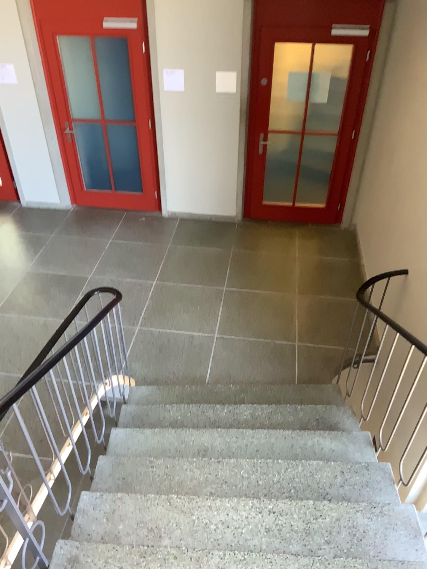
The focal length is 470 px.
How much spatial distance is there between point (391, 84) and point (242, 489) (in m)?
3.67

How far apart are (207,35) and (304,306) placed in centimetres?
283

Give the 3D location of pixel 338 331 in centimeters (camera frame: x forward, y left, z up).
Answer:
(425, -113, -47)

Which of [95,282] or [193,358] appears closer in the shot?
[193,358]

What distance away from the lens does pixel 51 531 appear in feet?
6.60

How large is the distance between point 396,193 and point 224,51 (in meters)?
2.23

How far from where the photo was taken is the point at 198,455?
2688mm

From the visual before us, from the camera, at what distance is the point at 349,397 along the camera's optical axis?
3.38 m

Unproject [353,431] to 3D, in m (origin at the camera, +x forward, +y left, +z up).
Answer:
(3.05, -0.91, -0.98)

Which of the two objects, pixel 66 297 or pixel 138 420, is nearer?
pixel 138 420

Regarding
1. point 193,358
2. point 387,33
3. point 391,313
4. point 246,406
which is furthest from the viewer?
point 387,33

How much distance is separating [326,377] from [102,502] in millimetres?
2207

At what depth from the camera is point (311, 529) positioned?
2.17m

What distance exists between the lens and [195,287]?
480 centimetres

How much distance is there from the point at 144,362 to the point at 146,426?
0.96 m

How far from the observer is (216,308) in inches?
178

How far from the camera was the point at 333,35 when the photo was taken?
14.8ft

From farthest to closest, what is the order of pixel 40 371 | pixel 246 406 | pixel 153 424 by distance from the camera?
pixel 246 406, pixel 153 424, pixel 40 371

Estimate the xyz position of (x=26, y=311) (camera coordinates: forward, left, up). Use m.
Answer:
(4.43, 1.74, -0.31)

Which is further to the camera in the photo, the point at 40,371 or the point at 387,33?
the point at 387,33

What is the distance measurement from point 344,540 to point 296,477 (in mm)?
462

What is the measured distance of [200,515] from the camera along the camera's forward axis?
223cm

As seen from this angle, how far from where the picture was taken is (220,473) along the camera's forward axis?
257 centimetres
